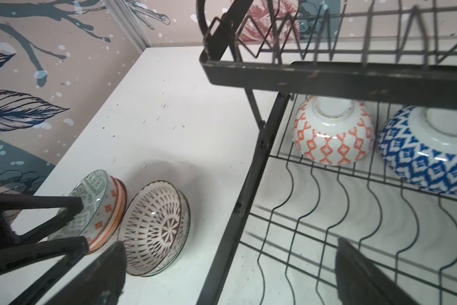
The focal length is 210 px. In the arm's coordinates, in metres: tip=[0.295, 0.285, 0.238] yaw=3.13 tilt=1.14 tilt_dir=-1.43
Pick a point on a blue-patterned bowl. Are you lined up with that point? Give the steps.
Blue-patterned bowl: at (440, 147)
Spot straight below the gripper: (287, 287)
Error right in the picture: about 0.185 m
Error up in the picture: about 0.110 m
Picture right, in the arm's axes = (cos(yaw), sin(yaw)) = (cos(3.13), sin(3.13)) = (-1.000, 0.012)
Picture up, in the arm's axes = (-sin(yaw), cos(yaw)) = (-0.012, -1.000)
Move = error right * picture right + error up * picture up = 0.185 * (-1.000, 0.012) + 0.110 * (-0.012, -1.000) = (-0.186, -0.108) m
New position = tip + move = (0.295, 0.285) + (-0.186, -0.108) = (0.109, 0.177) m
Distance to move = sqrt((-0.186)^2 + (-0.108)^2) = 0.215 m
Lined up (within 0.02 m)? 0.215 >= 0.02, so no
